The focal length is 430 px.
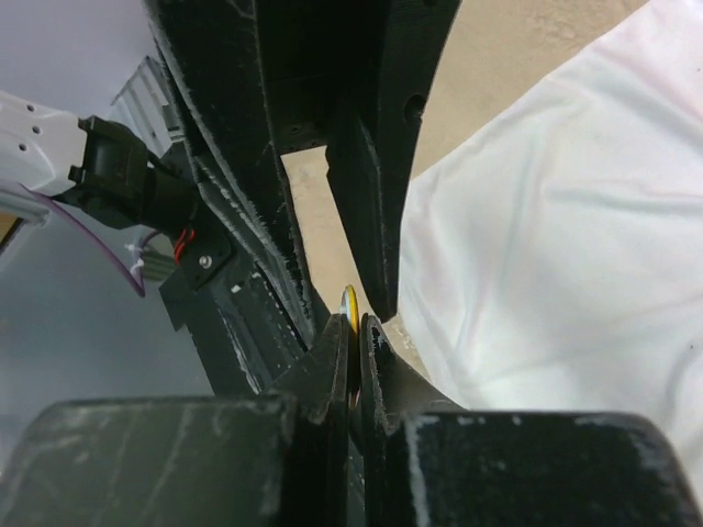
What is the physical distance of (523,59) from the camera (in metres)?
0.348

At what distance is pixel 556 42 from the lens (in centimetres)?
33.7

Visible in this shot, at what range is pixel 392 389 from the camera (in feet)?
0.267

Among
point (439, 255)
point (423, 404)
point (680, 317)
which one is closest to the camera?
point (423, 404)

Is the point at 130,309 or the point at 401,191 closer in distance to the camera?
the point at 401,191

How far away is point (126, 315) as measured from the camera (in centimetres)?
53.1

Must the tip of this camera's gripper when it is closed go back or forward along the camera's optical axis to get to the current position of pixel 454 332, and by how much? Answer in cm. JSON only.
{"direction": "forward", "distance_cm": 17.6}

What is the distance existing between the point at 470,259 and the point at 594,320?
0.311 feet

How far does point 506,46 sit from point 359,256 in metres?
0.296

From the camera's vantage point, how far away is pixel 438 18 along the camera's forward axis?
0.105m

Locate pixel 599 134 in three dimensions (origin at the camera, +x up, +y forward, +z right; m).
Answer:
(0.097, 0.304, 0.170)

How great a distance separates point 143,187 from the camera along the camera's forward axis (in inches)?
16.84

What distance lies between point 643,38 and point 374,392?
0.350 metres

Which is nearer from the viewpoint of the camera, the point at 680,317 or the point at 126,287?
the point at 680,317

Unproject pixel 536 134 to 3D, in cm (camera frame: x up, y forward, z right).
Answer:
(10.3, 32.6, 13.4)

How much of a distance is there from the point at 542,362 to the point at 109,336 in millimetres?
506

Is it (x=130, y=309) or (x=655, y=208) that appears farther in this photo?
(x=130, y=309)

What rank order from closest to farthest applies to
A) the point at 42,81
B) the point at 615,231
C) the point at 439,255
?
1. the point at 615,231
2. the point at 439,255
3. the point at 42,81

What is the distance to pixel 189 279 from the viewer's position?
1.570ft

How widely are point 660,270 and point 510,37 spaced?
22.3 cm

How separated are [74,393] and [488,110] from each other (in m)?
0.592

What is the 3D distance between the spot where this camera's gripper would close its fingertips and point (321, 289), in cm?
25.4

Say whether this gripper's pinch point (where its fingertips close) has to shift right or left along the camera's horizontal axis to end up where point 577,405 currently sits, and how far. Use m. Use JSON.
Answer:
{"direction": "right", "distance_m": 0.019}

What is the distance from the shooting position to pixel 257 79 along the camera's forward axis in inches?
3.85

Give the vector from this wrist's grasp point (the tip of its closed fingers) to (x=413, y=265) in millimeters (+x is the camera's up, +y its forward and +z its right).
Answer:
(22, 201, 44)

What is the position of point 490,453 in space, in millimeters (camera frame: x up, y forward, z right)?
(-13, 31, 9)

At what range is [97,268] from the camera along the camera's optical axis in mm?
588
